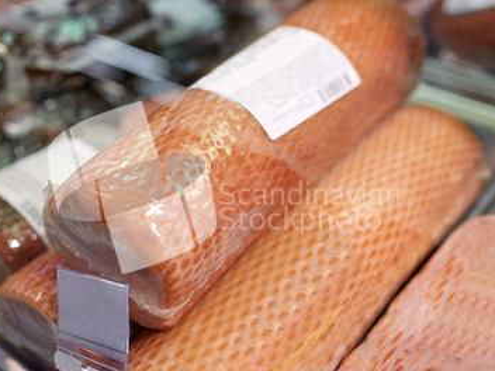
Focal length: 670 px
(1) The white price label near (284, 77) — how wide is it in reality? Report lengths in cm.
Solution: Somewhere near 6.7 centimetres.
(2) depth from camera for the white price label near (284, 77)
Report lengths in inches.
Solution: Somewhere near 16.9 inches.
